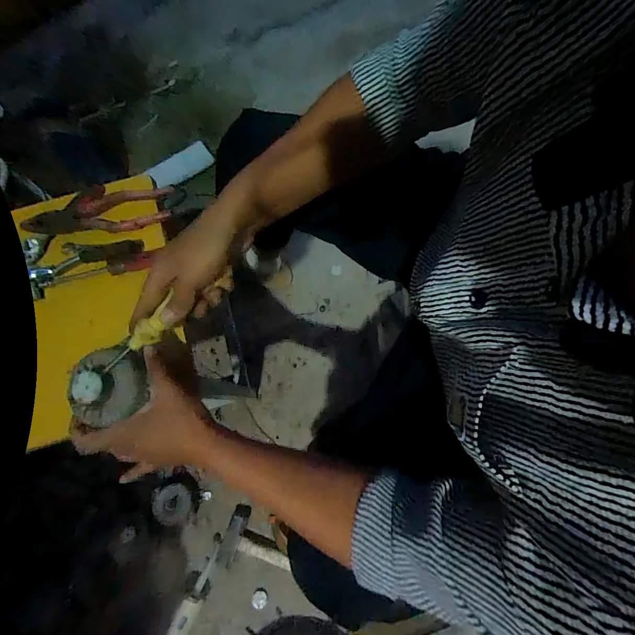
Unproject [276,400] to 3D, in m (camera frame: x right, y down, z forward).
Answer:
(-0.098, 0.200, 0.800)

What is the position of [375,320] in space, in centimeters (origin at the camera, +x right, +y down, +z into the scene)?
(14.5, 0.7, 82.8)

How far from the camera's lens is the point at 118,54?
1.090 m

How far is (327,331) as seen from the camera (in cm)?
84.8

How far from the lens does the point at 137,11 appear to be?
0.995 metres

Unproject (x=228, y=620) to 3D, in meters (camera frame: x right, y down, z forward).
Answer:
(-0.177, 0.602, 0.664)

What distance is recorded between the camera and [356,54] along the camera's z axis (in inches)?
41.94

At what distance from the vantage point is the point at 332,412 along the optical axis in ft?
2.602

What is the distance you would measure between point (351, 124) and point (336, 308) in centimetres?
57.7

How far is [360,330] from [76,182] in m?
0.797

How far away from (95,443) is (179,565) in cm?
55.0

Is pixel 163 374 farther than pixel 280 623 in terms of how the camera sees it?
No

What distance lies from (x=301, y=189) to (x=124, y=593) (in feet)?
2.831

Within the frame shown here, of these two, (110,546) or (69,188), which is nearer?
(110,546)

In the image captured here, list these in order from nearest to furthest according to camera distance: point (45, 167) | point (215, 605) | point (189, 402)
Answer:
1. point (189, 402)
2. point (215, 605)
3. point (45, 167)

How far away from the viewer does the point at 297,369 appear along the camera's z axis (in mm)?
827

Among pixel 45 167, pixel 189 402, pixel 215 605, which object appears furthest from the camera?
pixel 45 167

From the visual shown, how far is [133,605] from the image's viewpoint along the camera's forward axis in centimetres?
66.8

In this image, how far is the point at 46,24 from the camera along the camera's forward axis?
0.947 m

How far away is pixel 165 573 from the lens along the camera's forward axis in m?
0.698

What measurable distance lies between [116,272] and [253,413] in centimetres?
46.2

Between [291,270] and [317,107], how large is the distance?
567mm

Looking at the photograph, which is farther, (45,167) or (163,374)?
(45,167)
